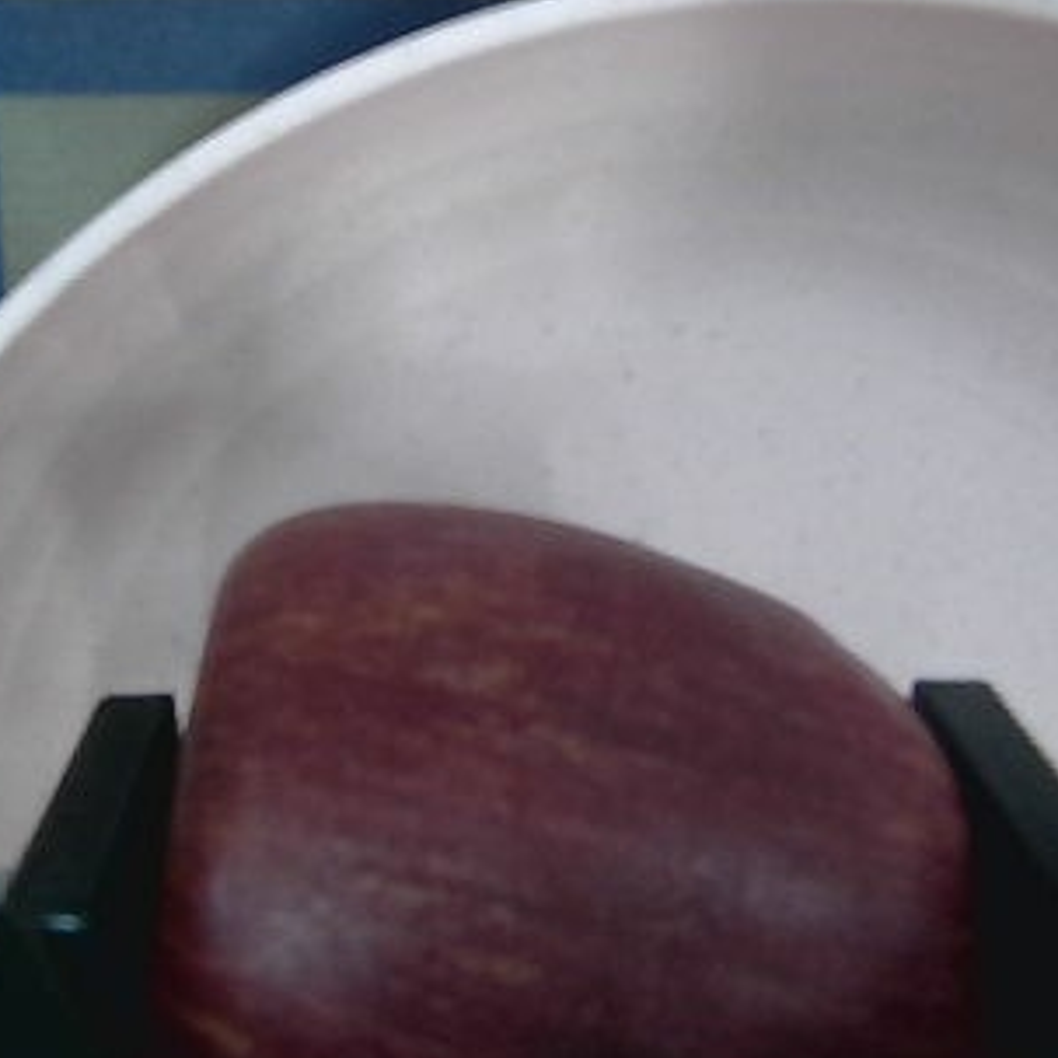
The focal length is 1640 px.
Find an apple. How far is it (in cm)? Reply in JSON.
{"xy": [570, 881], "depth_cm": 11.0}
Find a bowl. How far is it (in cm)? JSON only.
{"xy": [989, 316], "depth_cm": 16.7}
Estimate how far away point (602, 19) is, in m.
0.140
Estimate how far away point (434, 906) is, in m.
0.108
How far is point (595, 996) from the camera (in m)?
0.107
